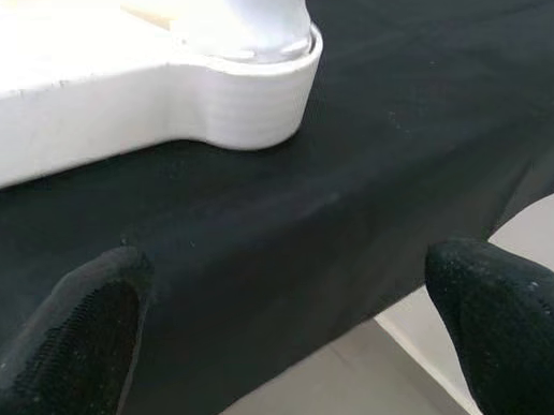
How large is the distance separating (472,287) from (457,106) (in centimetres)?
24.0

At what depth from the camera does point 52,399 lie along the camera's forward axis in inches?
2.37

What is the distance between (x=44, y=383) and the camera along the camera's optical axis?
2.34 inches

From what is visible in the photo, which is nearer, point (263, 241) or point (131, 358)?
point (131, 358)

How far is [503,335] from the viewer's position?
0.246ft

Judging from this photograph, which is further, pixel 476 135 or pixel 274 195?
pixel 476 135

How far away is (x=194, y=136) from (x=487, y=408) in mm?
183

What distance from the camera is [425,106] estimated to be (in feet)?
0.945

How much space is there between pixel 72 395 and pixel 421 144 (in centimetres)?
23.4

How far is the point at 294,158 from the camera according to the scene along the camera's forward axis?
0.232m

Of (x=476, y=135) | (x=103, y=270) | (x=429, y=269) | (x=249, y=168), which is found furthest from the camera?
(x=476, y=135)

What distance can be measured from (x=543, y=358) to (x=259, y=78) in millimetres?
159

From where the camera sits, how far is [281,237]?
19.9 centimetres

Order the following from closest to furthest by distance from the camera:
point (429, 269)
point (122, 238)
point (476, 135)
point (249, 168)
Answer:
point (429, 269) < point (122, 238) < point (249, 168) < point (476, 135)

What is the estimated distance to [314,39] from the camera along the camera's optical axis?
22.1 cm

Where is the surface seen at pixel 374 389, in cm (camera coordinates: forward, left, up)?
(86.8, -19.2, -36.2)

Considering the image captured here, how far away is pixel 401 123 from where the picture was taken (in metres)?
0.270

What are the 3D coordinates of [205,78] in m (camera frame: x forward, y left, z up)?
(0.197, 0.033, 0.058)

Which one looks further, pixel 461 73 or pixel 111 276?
pixel 461 73

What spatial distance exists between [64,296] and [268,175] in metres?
0.158

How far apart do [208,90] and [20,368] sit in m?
0.162

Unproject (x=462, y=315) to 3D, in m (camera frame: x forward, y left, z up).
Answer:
(0.087, -0.036, -0.021)

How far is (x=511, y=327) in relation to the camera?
0.241 ft
